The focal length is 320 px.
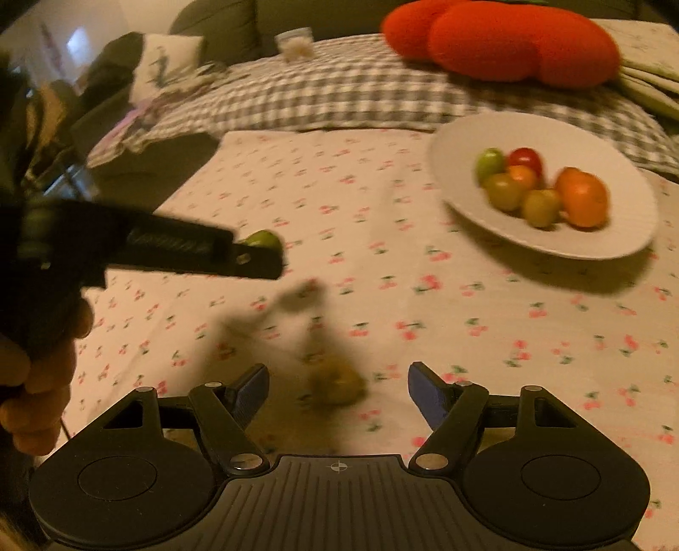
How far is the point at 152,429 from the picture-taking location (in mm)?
61

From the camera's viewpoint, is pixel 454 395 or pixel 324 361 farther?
pixel 324 361

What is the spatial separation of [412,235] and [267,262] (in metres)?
0.129

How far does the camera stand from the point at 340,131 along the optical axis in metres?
0.378

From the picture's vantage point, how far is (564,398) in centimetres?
13.8

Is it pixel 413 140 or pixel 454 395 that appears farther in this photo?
pixel 413 140

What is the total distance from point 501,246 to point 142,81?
1.464 m

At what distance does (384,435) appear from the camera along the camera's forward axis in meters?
0.157

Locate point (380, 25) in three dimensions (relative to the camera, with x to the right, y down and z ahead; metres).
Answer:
(0.106, -0.723, 0.620)

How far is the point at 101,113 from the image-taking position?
91.6cm

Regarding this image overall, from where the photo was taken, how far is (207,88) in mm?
724

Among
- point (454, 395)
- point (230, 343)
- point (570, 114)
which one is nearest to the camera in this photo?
point (454, 395)

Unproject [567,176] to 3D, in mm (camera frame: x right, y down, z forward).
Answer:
(183, -94, 195)

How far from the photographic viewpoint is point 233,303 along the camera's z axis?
244mm

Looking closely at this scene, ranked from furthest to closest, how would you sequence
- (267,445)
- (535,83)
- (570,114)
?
(535,83) → (570,114) → (267,445)

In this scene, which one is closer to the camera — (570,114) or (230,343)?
(230,343)

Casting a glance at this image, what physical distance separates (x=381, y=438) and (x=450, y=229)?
0.161 metres

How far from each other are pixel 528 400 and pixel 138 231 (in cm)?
12.5

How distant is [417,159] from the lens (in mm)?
302

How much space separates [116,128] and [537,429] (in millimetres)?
1350

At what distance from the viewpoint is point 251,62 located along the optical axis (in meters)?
0.803

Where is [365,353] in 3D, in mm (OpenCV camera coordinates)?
(15, 37, 190)

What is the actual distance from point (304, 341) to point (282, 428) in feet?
0.193
